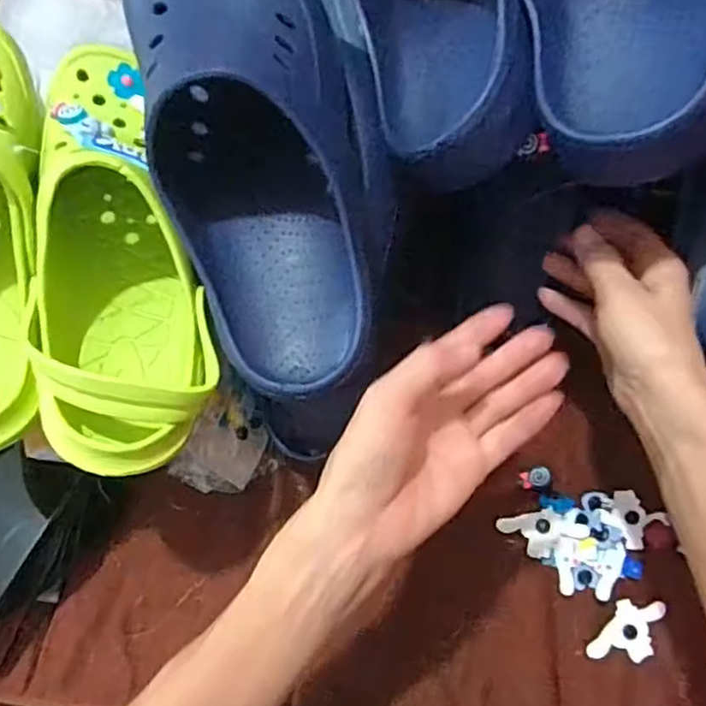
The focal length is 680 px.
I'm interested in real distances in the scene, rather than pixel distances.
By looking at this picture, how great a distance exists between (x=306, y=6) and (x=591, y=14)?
15.6 cm

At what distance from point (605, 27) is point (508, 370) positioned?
18.7cm

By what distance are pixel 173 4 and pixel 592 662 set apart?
508 mm

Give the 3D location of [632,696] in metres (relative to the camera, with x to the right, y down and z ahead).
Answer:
(0.198, 0.244, 0.469)

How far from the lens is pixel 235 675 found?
316mm

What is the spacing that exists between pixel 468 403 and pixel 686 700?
0.296 meters

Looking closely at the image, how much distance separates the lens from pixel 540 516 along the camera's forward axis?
1.684 ft

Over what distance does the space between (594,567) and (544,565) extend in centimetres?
3.5

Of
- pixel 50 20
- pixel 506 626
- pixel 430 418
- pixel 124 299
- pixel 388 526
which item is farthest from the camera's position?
pixel 50 20

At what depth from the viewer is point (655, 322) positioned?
37.7 cm

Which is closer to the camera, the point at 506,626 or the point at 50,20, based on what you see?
the point at 506,626

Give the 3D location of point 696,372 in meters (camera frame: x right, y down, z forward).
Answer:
(0.179, 0.012, 0.363)

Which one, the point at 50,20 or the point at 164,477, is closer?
the point at 164,477

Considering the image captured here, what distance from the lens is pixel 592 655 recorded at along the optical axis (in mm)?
480

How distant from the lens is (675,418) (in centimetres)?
36.1

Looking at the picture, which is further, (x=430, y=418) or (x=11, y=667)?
(x=11, y=667)

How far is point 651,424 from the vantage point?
375 mm

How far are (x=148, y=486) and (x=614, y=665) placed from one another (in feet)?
1.221

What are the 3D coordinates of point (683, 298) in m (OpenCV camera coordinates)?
(0.183, -0.029, 0.388)

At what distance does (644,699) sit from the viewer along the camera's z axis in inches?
18.41

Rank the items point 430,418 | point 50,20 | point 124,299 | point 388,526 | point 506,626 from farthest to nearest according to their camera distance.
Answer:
point 50,20 > point 506,626 > point 124,299 > point 430,418 > point 388,526

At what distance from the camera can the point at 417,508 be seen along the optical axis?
32.2 cm

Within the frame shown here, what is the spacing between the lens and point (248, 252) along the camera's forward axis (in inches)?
16.04
